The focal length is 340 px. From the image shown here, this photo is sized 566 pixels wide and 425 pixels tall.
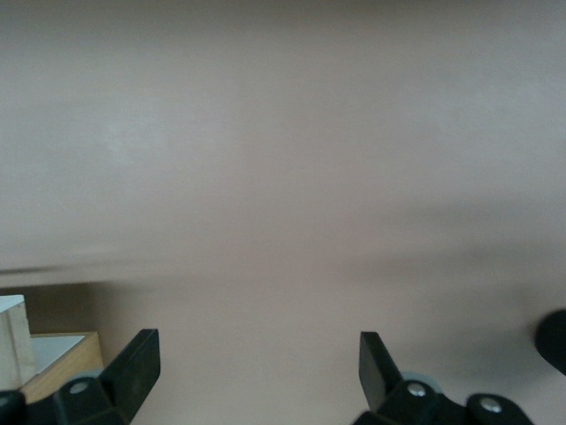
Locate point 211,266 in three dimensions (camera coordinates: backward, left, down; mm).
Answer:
(-537, 115, 83)

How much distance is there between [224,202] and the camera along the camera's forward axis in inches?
20.46

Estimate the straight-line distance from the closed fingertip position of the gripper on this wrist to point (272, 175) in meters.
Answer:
0.366

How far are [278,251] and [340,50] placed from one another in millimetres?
306

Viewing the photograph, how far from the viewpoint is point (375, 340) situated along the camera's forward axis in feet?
0.448

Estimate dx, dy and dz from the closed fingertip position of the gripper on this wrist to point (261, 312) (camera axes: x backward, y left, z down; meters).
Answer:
(-0.382, 0.027, 0.098)

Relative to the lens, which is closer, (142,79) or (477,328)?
(142,79)

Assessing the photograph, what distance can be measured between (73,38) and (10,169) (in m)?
0.222

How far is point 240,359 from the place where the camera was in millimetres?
561

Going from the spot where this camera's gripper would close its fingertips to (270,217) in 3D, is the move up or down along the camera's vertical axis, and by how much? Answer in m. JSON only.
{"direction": "up", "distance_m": 0.054}

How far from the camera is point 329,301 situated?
539mm

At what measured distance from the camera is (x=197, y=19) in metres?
0.480

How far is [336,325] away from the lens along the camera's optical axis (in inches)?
21.46

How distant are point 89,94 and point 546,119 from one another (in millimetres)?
663

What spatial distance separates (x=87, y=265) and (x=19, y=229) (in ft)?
0.398

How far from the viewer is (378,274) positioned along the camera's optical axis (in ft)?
1.737

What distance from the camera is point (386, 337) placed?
0.546 meters

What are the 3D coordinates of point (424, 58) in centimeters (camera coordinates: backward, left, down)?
(-47.8, -19.6, -21.8)

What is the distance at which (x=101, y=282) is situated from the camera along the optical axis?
0.547 metres

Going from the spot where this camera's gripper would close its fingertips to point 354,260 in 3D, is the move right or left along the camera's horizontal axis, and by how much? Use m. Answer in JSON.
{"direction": "right", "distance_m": 0.117}

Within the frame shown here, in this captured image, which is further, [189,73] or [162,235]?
[162,235]

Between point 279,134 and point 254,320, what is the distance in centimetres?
29.4

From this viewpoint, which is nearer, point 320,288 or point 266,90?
point 266,90

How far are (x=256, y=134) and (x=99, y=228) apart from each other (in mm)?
288

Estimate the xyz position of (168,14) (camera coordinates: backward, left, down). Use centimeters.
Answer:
(-48.0, 16.5, -28.2)
